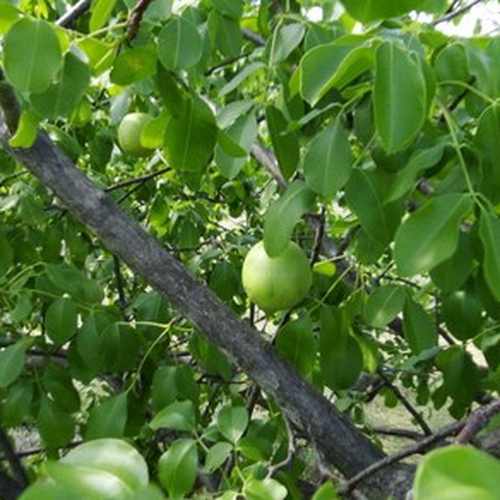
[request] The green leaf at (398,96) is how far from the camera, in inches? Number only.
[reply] 14.5
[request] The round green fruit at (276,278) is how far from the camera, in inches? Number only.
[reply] 21.5
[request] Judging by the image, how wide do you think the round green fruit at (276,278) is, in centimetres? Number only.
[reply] 4.6
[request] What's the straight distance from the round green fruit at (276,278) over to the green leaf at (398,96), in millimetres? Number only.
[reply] 203
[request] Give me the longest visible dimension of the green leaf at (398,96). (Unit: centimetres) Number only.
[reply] 4.8
